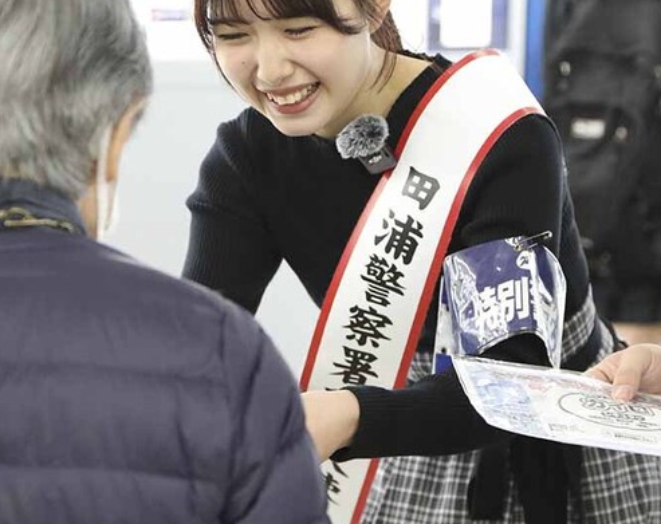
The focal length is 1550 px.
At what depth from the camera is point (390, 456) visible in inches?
69.0

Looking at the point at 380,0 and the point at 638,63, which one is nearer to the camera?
the point at 380,0

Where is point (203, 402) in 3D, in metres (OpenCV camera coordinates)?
(-0.10, 0.11, 1.18)

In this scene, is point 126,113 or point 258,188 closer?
point 126,113

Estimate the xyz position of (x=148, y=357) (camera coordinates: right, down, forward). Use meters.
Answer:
(-0.14, 0.07, 1.18)

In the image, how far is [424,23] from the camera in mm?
3890

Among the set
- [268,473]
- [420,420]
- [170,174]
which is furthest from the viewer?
[170,174]

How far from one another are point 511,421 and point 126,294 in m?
0.45

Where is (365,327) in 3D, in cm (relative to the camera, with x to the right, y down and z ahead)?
(4, 8, 198)

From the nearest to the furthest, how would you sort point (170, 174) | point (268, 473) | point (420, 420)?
point (268, 473) < point (420, 420) < point (170, 174)

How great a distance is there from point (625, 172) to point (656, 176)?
0.27ft

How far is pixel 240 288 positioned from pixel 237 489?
33.8 inches

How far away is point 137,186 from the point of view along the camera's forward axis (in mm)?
3608

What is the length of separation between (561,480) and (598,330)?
0.78 feet

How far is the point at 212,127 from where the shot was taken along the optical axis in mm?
3655

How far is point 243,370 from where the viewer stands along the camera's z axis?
3.92ft

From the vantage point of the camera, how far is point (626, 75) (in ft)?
13.1

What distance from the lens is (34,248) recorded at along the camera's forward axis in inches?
47.1

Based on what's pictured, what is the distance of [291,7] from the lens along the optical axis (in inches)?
71.5

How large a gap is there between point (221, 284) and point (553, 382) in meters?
0.53

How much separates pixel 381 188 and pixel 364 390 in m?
0.34

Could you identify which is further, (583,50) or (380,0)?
(583,50)

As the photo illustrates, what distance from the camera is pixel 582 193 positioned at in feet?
13.3
